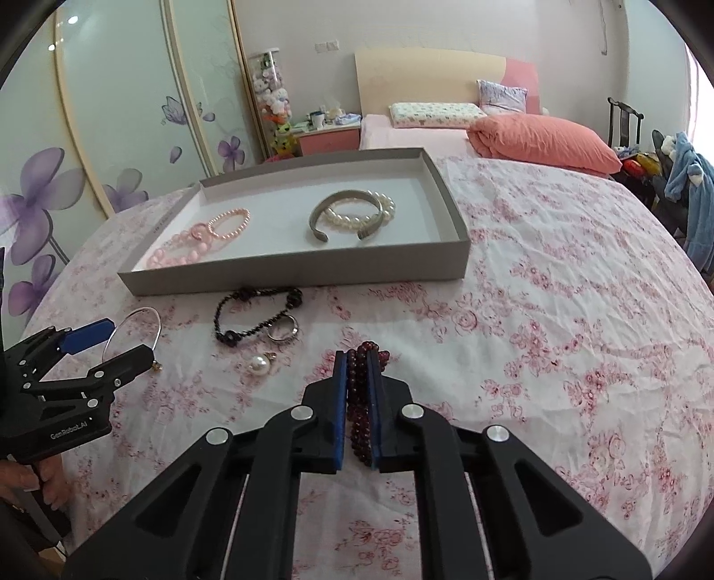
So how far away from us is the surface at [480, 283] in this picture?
7.3 in

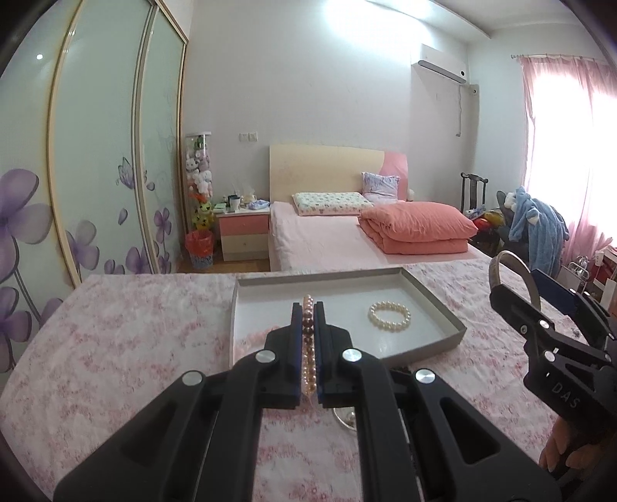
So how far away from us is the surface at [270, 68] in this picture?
69.1 in

